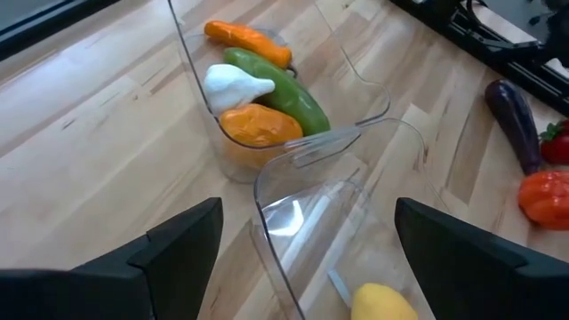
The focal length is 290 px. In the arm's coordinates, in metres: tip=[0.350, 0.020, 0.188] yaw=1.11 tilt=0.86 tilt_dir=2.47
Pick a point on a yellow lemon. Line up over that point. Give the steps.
Yellow lemon: at (380, 303)
Where the gripper would land: (250, 275)
Error right in the image ≈ 0.112 m
Error up in the image ≈ -0.026 m
Image right, in the arm's axes = (cos(yaw), sin(yaw)) = (cos(1.11), sin(1.11)) = (0.445, 0.896)
Image up, in the arm's axes = (-sin(yaw), cos(yaw)) = (-0.896, 0.445)
Move = error right · image right + error up · image up = 0.112 · (0.445, 0.896) + (-0.026) · (-0.896, 0.445) = (0.073, 0.089) m
Goal = tip + move = (0.350, 0.020) + (0.073, 0.089) = (0.423, 0.109) m
Distance to move = √(0.073² + 0.089²) = 0.115 m
Lined up already (within 0.02 m)? 0.115 ≥ 0.02, so no
